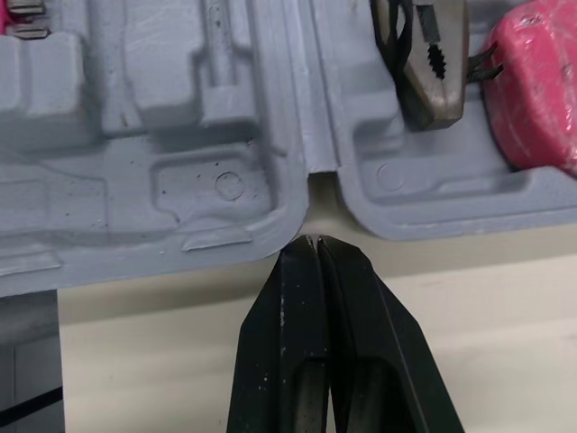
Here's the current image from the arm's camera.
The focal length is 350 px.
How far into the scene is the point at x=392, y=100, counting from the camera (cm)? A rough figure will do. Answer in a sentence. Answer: I'd estimate 9 centimetres.
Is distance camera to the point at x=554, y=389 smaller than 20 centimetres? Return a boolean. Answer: True
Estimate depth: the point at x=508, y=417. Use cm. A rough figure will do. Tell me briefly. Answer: Looks like 10 centimetres.
